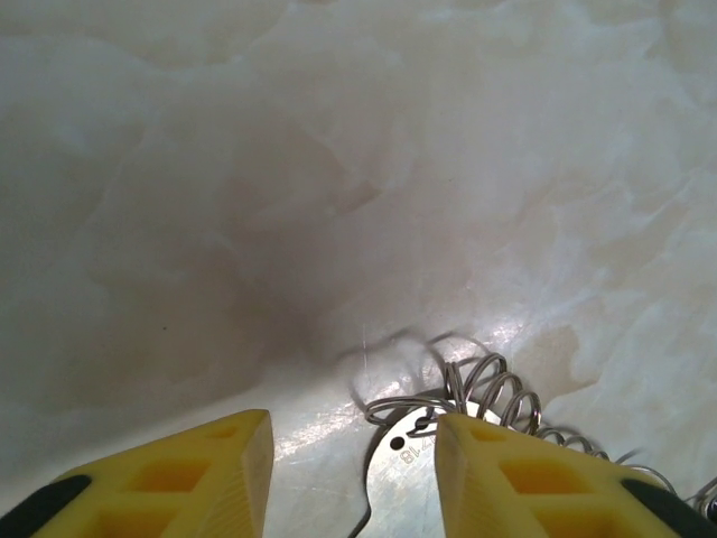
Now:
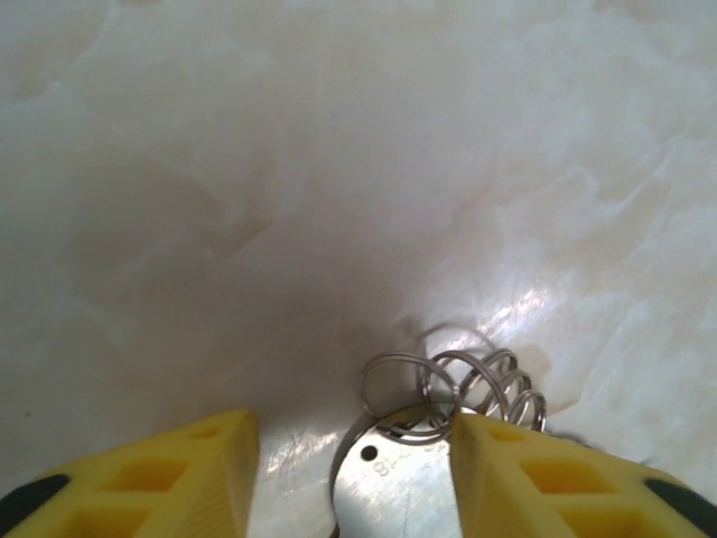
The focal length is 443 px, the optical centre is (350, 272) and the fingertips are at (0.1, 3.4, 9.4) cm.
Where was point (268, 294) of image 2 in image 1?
[370, 252]
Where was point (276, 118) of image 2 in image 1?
[398, 108]
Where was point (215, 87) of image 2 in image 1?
[357, 77]
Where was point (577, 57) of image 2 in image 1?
[629, 93]
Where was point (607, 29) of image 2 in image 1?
[654, 74]
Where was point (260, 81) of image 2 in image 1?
[391, 77]
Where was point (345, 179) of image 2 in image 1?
[443, 166]
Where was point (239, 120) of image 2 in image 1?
[370, 106]
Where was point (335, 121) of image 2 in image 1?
[442, 117]
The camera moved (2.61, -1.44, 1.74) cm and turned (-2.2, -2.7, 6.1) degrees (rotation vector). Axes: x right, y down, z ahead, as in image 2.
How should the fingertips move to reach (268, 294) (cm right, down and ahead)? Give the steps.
Same point in image 1: (370, 252)
Lens distortion: small
With the camera's turn undone = (370, 252) rotated by (2.2, 2.7, -6.1) degrees = (388, 232)
Parallax in x = 388 - 268 = 120 px
Pixels from centre = 388 - 350 = 38 px
Depth = (focal length · move right - pixels from centre · move ahead) / parallax = (443 · 2.61 - 38 · 1.74) / 120 = (1156.23 - 66.12) / 120 = 1090.11 / 120 = 9.1 cm
Right of the camera = (x - centre x) · depth / focal length = (268 - 350) · 9.1 / 443 = -1.7 cm
Down from the camera = (y - centre y) · depth / focal length = (294 - 272) · 9.1 / 443 = 0.5 cm
From the fingertips = (right, down, depth) - fingertips = (-1.7, 0.5, 9.1) - (0.1, 3.4, 9.4) = (-1.8, -2.9, -0.3) cm
Would the fingertips close on that exact spot? no
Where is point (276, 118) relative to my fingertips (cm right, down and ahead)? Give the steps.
Same point in image 1: (398, 108)
Lens distortion: small
With the camera's turn undone = (398, 108) rotated by (2.2, 2.7, -6.1) degrees = (401, 82)
Parallax in x = 401 - 276 = 125 px
Pixels from centre = 401 - 350 = 51 px
Depth = (focal length · move right - pixels from centre · move ahead) / parallax = (443 · 2.61 - 51 · 1.74) / 125 = (1156.23 - 88.74) / 125 = 1067.49 / 125 = 8.5 cm
Right of the camera = (x - centre x) · depth / focal length = (276 - 350) · 8.5 / 443 = -1.4 cm
Down from the camera = (y - centre y) · depth / focal length = (118 - 272) · 8.5 / 443 = -3.0 cm
From the fingertips = (right, down, depth) - fingertips = (-1.4, -3.0, 8.5) - (0.1, 3.4, 9.4) = (-1.5, -6.4, -0.9) cm
Would the fingertips close on that exact spot? no
